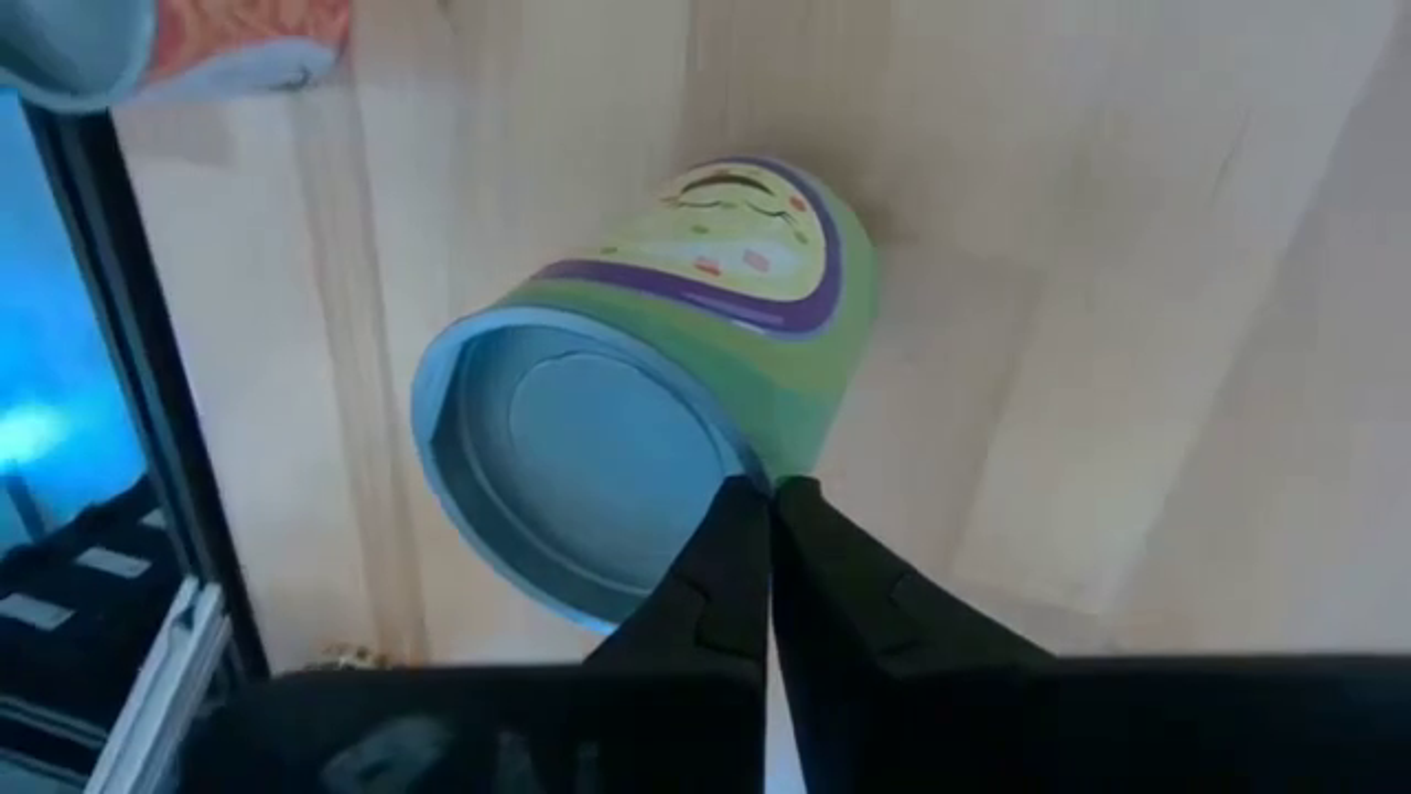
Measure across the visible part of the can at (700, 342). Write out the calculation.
True span ≈ 10.1 cm
Opposite edges: (461, 532), (857, 218)
Span in the image = √((857 - 461)² + (532 - 218)²) = 505 px
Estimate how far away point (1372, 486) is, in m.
0.169
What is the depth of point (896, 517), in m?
0.209
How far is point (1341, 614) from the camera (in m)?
0.185
